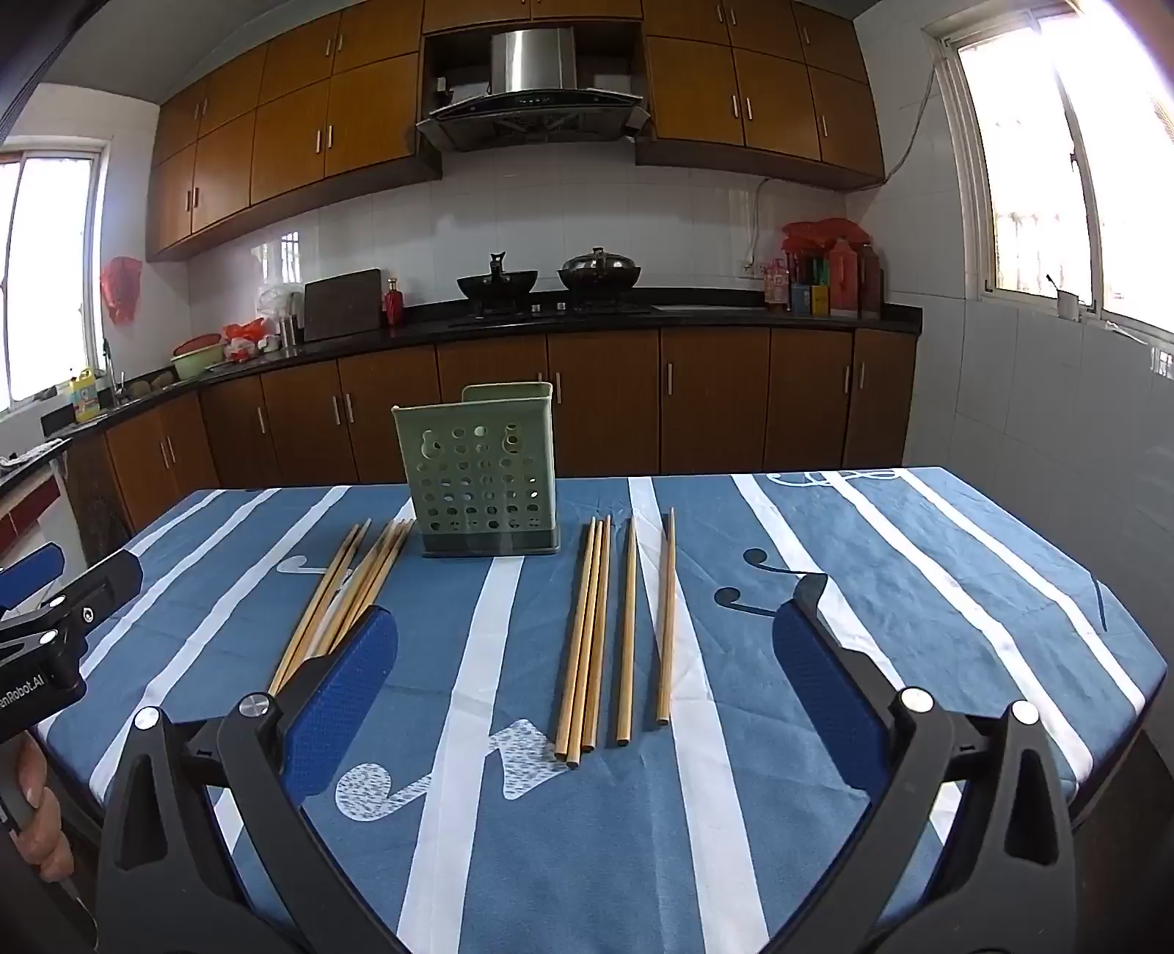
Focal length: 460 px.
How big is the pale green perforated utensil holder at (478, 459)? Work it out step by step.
Physical size ≈ 15.8 cm
Edge pixels: (472, 385), (479, 555)
Size in the image = sqrt((479 - 472)^2 + (555 - 385)^2) = 170 px
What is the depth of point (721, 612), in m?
0.320
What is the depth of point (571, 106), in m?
1.254
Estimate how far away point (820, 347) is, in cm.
150.9
